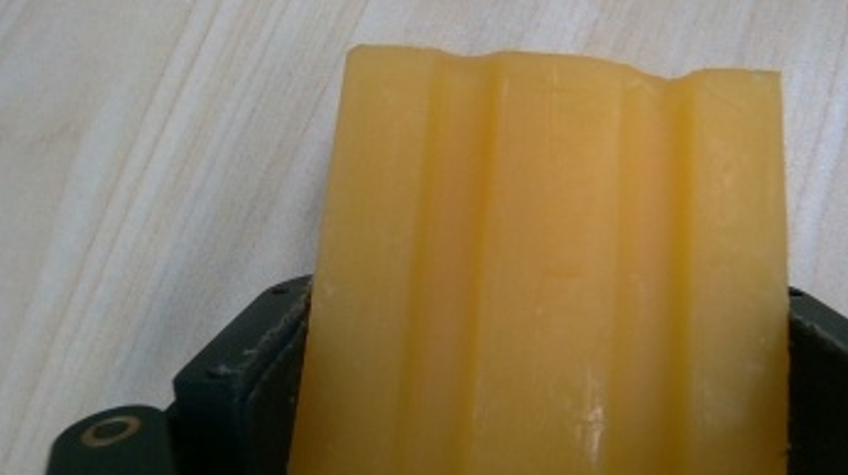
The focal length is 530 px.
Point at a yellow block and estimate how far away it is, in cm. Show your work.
Location: (550, 334)
Opposite edges: (311, 305), (786, 313)
Apparent size = √((786 − 311)² + (313 − 305)²) = 475 px
Actual size ≈ 6.3 cm
Distance from the camera = focal length × actual size ÷ apparent size = 530 × 6.3 ÷ 475 = 7.0 cm
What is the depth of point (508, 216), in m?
0.070
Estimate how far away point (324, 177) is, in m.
0.116
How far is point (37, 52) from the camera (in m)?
0.123
